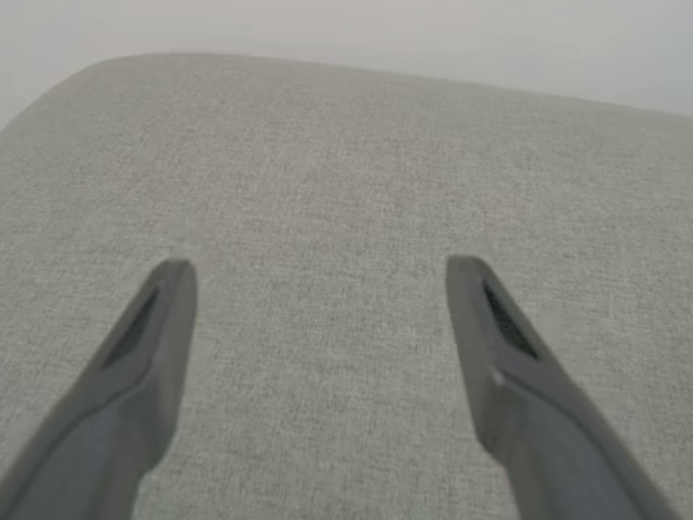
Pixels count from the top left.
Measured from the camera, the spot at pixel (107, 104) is 407 millimeters away.
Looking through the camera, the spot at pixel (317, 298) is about 275 millimeters away.
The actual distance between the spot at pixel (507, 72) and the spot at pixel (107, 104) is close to 400 millimeters.
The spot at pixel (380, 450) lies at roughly 230 millimeters from the camera.
